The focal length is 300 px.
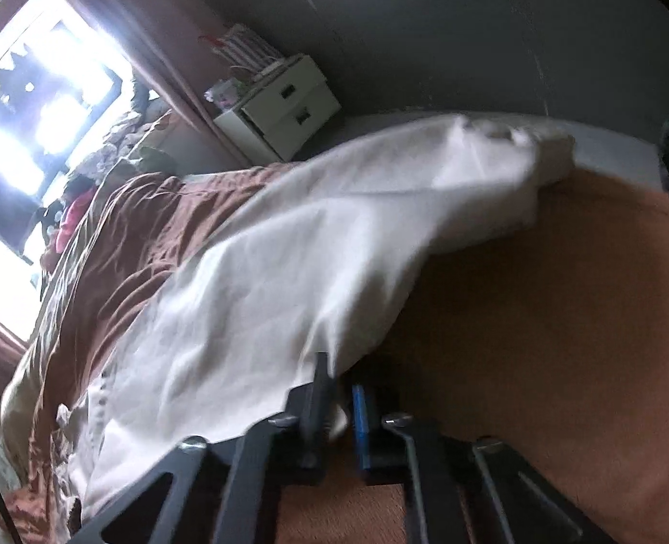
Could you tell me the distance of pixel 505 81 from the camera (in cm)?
72.5

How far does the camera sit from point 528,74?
0.641 m

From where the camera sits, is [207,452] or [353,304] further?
[353,304]

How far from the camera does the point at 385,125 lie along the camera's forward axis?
1161 mm

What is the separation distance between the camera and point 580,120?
626 mm

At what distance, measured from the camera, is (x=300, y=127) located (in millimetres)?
1246

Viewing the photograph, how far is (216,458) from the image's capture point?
6.7 centimetres

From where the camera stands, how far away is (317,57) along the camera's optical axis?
1.161 meters

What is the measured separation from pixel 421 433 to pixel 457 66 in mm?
1120

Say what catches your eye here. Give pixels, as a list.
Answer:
- jacket (258, 269)
- bright window (31, 120)

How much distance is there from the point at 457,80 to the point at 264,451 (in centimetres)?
116.7

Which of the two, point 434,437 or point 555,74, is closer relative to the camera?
point 434,437

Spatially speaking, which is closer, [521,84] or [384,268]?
[384,268]

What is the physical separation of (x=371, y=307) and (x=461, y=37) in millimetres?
1026

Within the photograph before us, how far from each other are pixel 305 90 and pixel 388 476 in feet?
4.703

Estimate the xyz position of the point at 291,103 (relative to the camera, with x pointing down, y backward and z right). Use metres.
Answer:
(-0.744, -1.187, -0.192)

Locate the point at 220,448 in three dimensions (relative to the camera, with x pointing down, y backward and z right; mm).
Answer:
(48, -69, -32)

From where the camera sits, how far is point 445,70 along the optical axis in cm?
85.2
